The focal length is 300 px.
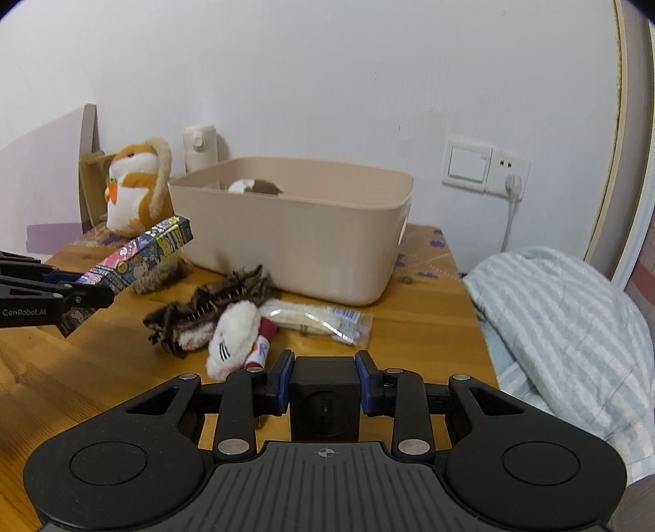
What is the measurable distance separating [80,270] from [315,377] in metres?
0.498

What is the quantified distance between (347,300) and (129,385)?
0.239 m

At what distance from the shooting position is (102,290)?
0.638 feet

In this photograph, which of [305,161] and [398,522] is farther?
[305,161]

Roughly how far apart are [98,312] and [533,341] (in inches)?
21.15

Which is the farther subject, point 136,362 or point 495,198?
point 495,198

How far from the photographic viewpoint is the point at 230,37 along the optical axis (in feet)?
1.349

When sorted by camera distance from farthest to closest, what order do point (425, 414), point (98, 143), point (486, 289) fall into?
1. point (98, 143)
2. point (486, 289)
3. point (425, 414)

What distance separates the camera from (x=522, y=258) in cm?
44.0

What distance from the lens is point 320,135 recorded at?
0.508 meters

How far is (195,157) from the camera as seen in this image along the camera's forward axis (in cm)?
48.8

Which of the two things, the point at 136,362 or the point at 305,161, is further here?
the point at 305,161

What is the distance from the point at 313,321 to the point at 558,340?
296 millimetres

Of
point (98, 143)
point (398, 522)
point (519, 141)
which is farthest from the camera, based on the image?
point (98, 143)

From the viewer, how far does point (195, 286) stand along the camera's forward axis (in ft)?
1.203

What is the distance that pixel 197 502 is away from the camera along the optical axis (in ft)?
0.129

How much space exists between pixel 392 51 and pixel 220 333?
513 millimetres

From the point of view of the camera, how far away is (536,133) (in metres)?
0.425

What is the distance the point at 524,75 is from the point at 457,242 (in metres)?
0.375

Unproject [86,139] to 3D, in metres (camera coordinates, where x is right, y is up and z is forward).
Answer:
(-0.579, 0.357, 0.501)

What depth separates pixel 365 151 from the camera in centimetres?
51.3

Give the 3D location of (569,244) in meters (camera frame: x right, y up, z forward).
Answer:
(0.548, 0.097, 0.524)

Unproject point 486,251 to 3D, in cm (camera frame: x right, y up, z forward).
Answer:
(33.4, 7.6, 57.3)
